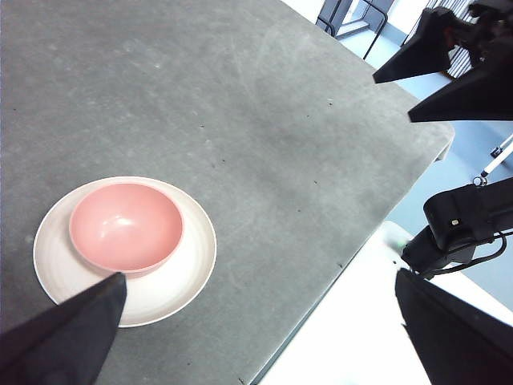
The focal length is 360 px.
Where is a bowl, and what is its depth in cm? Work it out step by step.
Pixel: (125, 224)
Edge pixels: (125, 183), (125, 273)
Apparent span = 273 − 183 = 90 px
Actual span ≈ 11.5 cm
Depth = focal length × actual span / apparent span = 360 × 11.5 / 90 = 46.0 cm
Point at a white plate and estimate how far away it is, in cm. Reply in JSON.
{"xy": [159, 293], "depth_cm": 42.8}
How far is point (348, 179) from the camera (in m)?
0.674
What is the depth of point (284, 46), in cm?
93.0
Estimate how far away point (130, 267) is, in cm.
43.6
